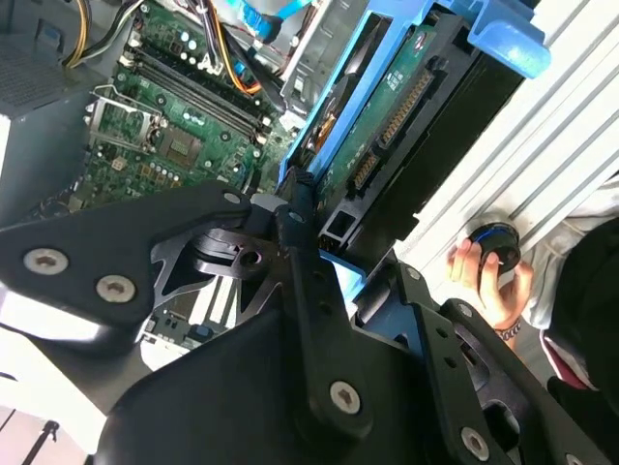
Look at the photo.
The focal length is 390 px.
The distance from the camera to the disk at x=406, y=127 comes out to 4.3 in.
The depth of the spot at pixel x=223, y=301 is 18.4 in.
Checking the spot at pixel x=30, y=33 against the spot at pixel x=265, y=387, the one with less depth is the spot at pixel x=265, y=387.
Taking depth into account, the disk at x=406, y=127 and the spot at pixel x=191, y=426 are 3.6 in apart.
